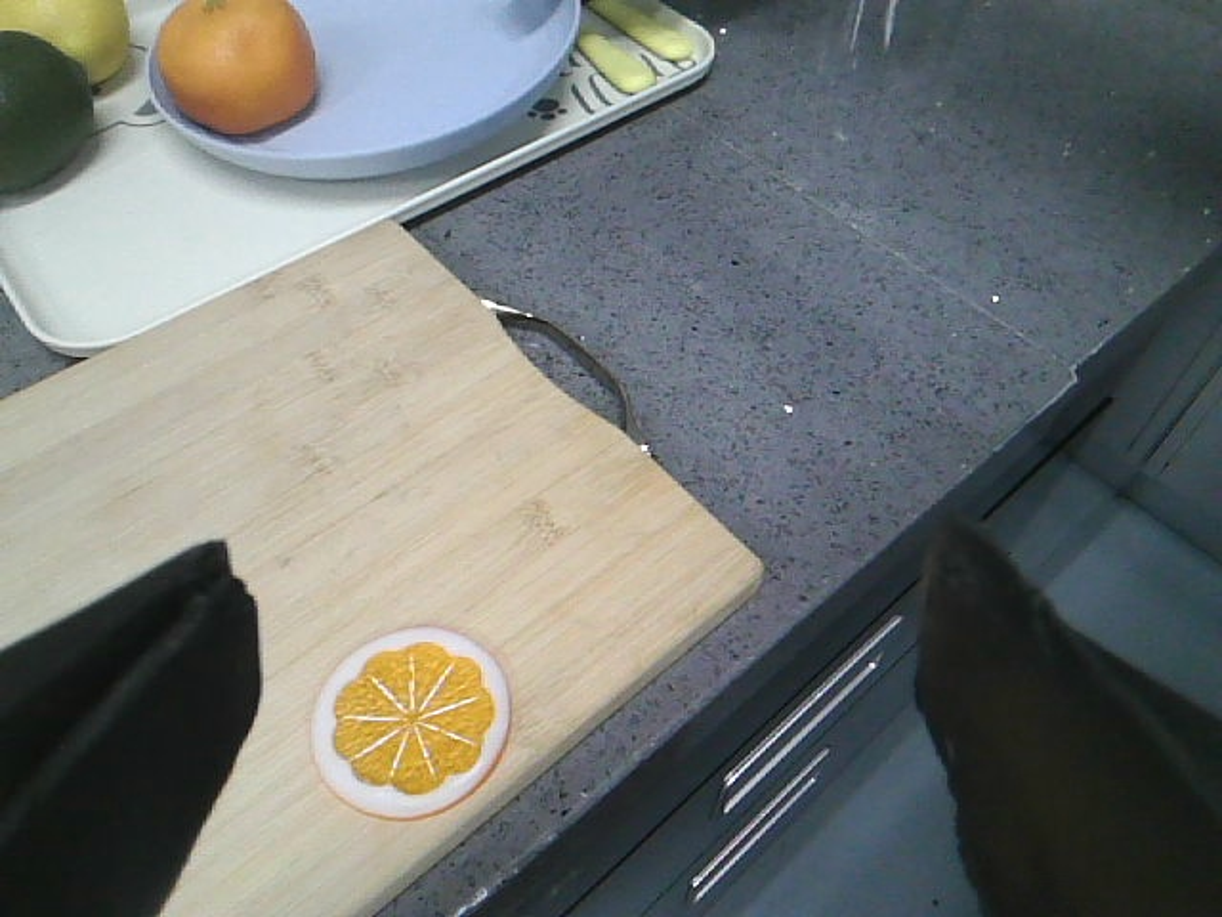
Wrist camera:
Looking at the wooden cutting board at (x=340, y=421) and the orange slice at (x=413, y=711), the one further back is the wooden cutting board.
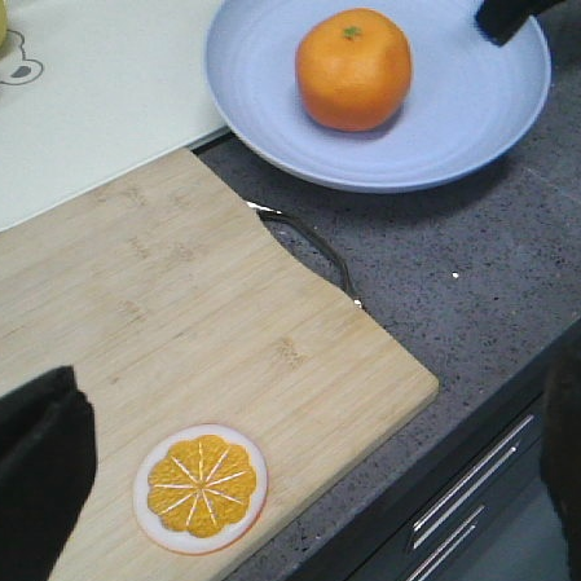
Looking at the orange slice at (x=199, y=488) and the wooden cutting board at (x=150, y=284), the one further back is the wooden cutting board.
